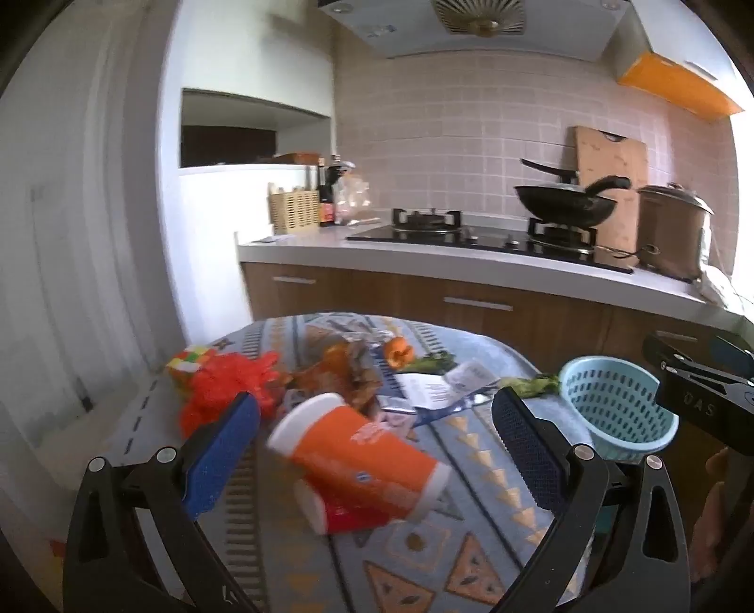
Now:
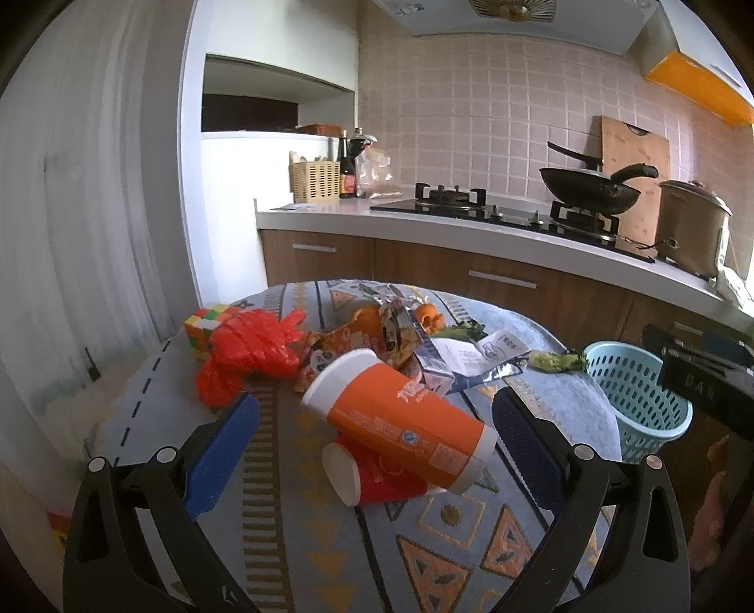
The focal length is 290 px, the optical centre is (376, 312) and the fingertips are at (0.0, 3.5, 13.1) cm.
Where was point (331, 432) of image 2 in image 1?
[300, 469]
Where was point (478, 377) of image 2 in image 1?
[445, 409]
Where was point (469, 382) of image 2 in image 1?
[436, 414]
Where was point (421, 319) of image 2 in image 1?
[389, 355]
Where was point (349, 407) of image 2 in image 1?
[309, 450]
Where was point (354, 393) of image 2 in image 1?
[313, 437]
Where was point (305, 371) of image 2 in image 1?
[279, 410]
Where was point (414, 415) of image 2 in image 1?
[368, 456]
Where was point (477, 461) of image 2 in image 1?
[430, 497]
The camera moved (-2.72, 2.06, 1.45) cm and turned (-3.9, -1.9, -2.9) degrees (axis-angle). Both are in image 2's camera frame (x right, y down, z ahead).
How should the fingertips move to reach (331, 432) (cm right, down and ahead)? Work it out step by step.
Match in image 1: (300, 469)
Lens distortion: too large to triangulate
Depth by eye ≈ 24.2 cm
Right of the camera ≈ -4.0 cm
Down from the camera ≈ 10.7 cm
Offset = (right, down, depth) - fingertips = (-4.0, 10.7, 24.2) - (0.0, 3.5, 13.1) = (-4.0, 7.2, 11.1) cm
If I closed now, would that point be between the fingertips? no
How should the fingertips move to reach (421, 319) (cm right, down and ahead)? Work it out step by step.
Match in image 1: (389, 355)
Lens distortion: small
Without the rotation = (389, 355) rotated by (3.9, 1.9, 2.9) degrees = (397, 336)
Shift in x = 397 - 421 = -24 px
Pixels from centre = 397 - 376 = 21 px
Depth = (focal length · move right - pixels from centre · move ahead) / shift = (290 · (-2.72) - 21 · 1.45) / (-24) = (-788.8 - 30.45) / (-24) = -819.25 / (-24) = 34.1 cm
Right of the camera = (x - centre x) · depth / focal length = (421 - 376) · 34.1 / 290 = 5.3 cm
Down from the camera = (y - centre y) · depth / focal length = (319 - 312) · 34.1 / 290 = 0.8 cm
Offset = (right, down, depth) - fingertips = (5.3, 0.8, 34.1) - (0.0, 3.5, 13.1) = (5.3, -2.7, 21.0) cm
If I closed now, would that point be between the fingertips? no
